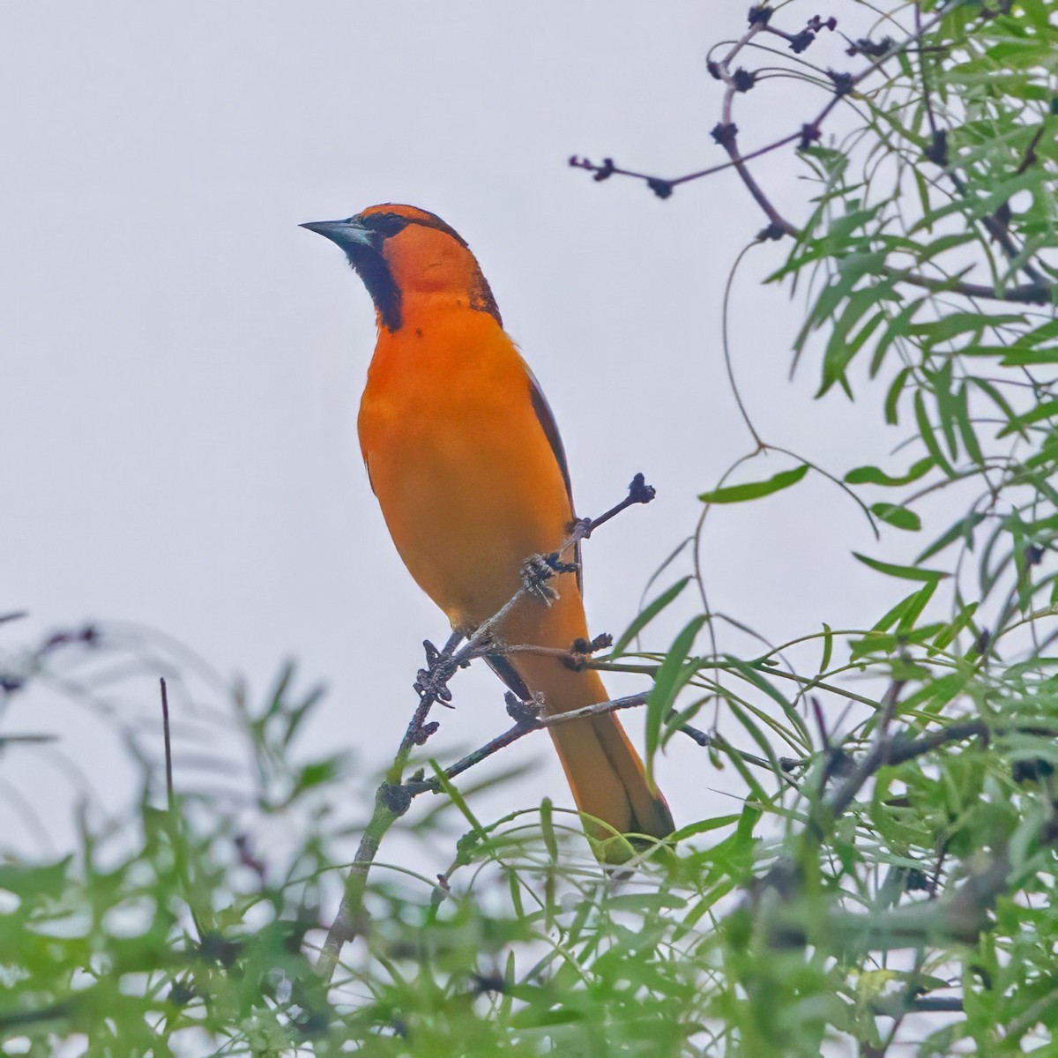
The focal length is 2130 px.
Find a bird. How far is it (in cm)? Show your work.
Position in the image: (486, 494)
Endpoints: (375, 208), (623, 859)
Size in pixels = √((623 - 375)² + (859 - 208)²) = 697 px
Actual size ≈ 17.0 cm
Distance = focal length · actual size / size in pixels = 2130 · 17.0 / 697 = 52.0 cm
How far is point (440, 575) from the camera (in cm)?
52.0
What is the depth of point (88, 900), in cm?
25.6
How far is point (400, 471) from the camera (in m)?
0.510
